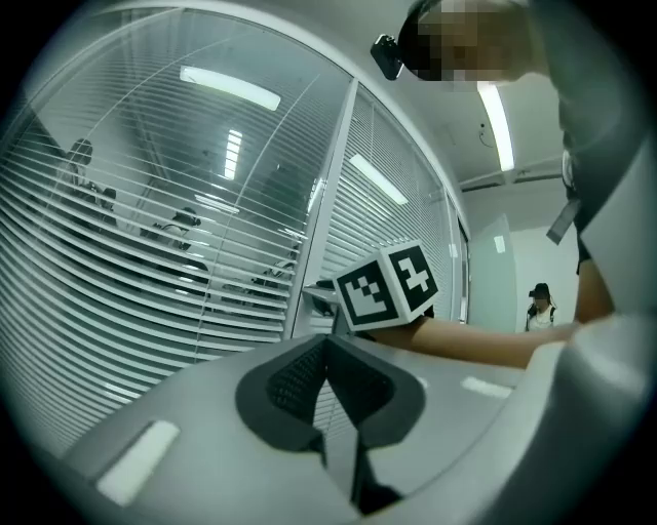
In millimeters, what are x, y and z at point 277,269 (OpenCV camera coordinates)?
(-101, 15, 294)

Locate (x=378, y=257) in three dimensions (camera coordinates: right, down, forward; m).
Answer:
(0.039, -0.003, 0.119)

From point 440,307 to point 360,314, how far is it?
0.886 meters

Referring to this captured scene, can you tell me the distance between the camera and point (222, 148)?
233 mm

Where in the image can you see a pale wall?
(524, 256)

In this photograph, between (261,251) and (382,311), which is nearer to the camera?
(382,311)

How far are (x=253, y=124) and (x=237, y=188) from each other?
18.0cm

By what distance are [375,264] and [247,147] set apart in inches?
13.99

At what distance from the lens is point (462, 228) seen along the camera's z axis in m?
1.472

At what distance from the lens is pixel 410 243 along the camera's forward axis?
133mm

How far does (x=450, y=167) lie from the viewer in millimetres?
1492

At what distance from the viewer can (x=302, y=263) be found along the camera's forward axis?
0.310 m

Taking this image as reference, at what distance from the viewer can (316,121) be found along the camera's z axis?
0.379 meters

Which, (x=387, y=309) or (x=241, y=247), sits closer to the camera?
(x=387, y=309)

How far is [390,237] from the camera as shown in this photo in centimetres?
51.7

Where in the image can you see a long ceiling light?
(496, 123)

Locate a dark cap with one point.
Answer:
[541,289]

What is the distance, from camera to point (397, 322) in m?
0.112

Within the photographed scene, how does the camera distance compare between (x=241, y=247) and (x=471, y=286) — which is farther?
(x=471, y=286)

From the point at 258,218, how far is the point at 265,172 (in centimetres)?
10.6
